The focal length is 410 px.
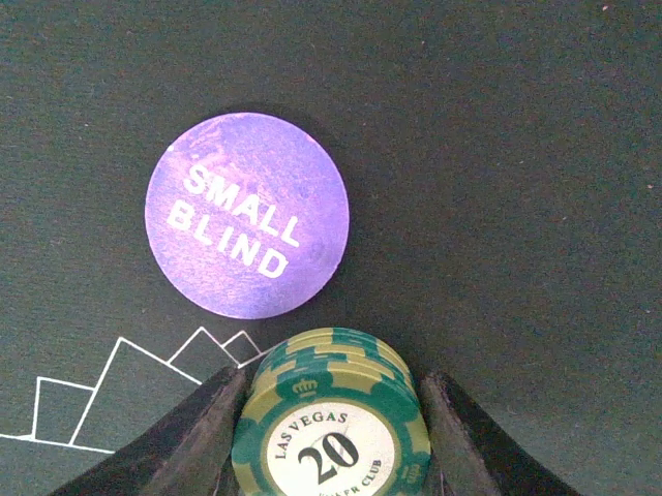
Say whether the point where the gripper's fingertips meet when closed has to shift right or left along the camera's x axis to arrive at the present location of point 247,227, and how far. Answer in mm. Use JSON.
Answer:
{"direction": "left", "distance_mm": 20}

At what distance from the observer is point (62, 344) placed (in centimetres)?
10.3

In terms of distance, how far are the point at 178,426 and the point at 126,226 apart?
53 millimetres

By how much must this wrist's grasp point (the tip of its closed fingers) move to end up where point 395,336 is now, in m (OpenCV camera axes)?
(0.014, -0.012, 0.003)

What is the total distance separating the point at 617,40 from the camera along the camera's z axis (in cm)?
8.7

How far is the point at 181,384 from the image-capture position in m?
0.103

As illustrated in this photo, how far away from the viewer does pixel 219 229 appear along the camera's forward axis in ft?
0.309

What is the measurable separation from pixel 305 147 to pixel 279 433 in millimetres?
60

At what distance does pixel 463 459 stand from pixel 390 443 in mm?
18

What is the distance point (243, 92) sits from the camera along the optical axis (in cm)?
9.2

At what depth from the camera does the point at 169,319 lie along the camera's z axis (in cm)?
10.1

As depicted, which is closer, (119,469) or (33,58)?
(119,469)

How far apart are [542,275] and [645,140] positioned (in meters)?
0.037

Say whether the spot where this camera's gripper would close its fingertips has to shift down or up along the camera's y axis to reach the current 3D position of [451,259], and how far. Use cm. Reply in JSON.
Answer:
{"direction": "up", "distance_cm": 3.1}

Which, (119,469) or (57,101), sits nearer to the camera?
(119,469)

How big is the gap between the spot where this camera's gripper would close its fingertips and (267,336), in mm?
21

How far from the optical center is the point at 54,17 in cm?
9.2

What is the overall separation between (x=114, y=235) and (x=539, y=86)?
0.105 meters

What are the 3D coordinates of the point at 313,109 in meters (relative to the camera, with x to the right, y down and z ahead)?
(-0.004, -0.031, 0.092)

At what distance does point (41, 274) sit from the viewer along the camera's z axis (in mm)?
101

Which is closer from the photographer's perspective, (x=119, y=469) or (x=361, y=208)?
(x=119, y=469)

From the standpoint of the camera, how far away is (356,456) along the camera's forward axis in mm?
80

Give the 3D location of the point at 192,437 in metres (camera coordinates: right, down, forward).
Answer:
(-0.023, 0.031, 0.066)

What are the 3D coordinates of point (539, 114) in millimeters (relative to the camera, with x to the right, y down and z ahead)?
(46, -30, 89)

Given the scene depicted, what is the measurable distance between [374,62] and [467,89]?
0.021 m
